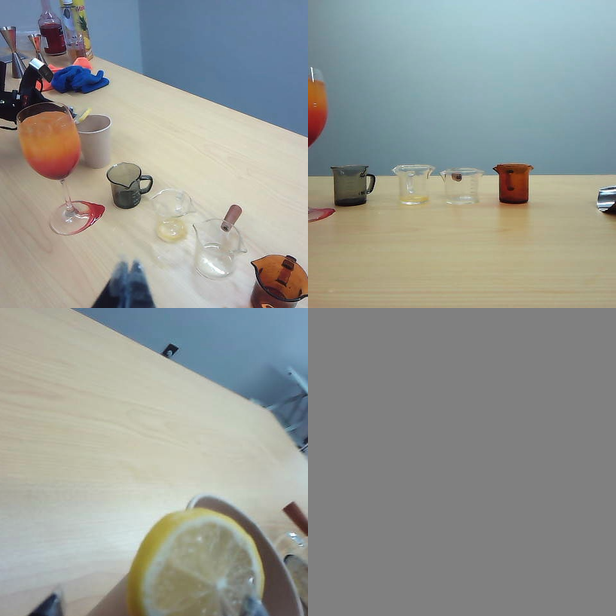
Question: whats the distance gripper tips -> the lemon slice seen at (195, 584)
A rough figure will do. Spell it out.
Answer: Two centimetres.

